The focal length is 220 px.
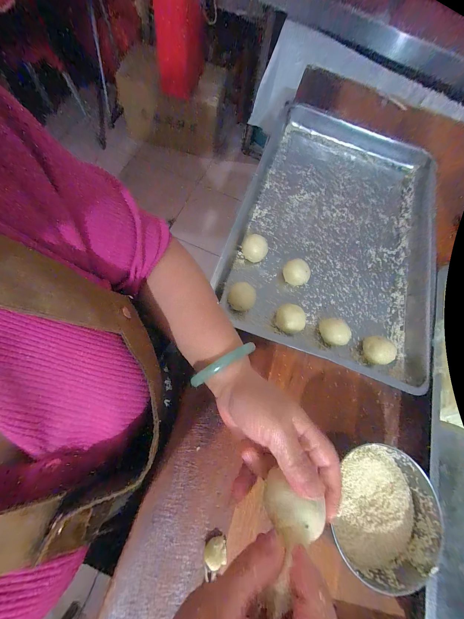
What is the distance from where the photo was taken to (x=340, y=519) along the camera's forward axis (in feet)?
0.894

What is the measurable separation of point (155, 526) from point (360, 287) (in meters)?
0.493

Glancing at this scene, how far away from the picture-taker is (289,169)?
1.722 feet

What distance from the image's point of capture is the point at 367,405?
0.375 meters

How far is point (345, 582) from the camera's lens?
0.301 metres

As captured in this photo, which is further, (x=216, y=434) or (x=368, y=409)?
(x=368, y=409)

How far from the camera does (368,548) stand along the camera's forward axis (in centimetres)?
26.5

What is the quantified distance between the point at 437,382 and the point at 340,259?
0.866 feet

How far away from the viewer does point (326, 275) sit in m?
0.441

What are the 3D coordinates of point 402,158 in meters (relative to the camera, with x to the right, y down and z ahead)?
(0.425, -0.376, 0.557)

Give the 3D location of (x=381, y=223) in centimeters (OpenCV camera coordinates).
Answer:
(31.2, -17.9, 46.6)

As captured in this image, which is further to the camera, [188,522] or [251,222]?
[251,222]

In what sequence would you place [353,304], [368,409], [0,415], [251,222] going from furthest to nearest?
[251,222]
[353,304]
[368,409]
[0,415]

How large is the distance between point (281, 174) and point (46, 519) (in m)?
0.626

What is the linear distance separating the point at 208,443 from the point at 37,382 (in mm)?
252

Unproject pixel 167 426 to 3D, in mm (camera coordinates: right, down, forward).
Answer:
(-94, 171, 326)

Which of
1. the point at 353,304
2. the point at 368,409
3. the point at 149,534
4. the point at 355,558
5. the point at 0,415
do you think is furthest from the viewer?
the point at 353,304

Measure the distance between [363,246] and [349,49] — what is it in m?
0.828

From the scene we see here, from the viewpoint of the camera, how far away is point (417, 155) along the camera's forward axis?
53.8 centimetres

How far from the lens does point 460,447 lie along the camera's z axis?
35.9cm

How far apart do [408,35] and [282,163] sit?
2.471 feet

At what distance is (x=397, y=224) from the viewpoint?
1.510 ft

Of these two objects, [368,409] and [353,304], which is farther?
[353,304]
